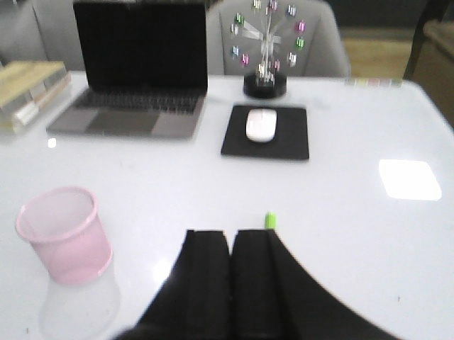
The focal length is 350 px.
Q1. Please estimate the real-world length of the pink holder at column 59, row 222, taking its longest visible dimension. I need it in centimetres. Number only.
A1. 12

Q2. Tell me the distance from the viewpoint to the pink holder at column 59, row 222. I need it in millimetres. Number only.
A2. 463

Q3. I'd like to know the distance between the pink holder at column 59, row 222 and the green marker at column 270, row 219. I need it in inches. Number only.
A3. 11

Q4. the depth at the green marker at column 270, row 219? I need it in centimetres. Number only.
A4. 51

